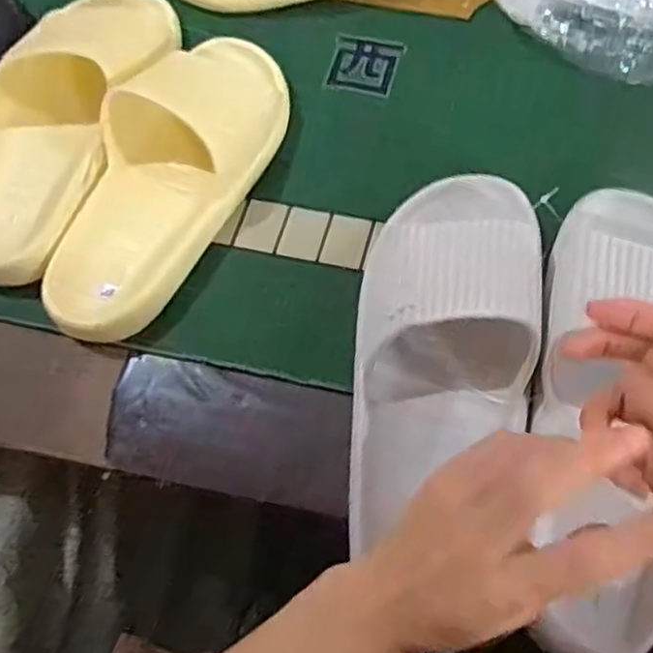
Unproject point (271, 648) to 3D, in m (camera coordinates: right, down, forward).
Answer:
(-0.021, 0.148, 0.346)

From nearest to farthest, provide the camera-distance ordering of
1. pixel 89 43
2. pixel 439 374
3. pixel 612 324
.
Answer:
pixel 612 324
pixel 439 374
pixel 89 43

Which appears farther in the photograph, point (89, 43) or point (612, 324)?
point (89, 43)

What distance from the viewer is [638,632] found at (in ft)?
1.156

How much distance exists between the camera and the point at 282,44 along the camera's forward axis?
1.852 ft

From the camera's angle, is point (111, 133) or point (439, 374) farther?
point (111, 133)

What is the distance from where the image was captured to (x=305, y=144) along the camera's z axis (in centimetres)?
52.7

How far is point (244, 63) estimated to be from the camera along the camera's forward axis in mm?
542

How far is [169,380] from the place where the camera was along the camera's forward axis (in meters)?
0.475

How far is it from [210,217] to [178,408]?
12.8cm

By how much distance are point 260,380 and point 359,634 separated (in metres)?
0.181

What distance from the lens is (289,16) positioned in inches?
23.13

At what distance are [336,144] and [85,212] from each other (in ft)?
0.581

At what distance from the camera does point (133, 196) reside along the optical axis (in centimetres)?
50.4

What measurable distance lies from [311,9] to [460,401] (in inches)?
14.77

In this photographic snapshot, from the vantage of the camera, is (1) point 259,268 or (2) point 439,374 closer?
(2) point 439,374

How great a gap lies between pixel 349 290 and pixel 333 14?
0.259 metres

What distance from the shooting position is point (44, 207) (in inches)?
20.08

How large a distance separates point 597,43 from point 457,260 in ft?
0.783

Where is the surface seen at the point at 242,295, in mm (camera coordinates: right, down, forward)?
(-51, -23, 486)

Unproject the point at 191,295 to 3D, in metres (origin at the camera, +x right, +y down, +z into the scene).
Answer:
(-0.085, -0.023, 0.491)

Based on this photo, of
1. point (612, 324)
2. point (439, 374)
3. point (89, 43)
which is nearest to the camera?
point (612, 324)

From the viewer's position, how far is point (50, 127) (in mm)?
542
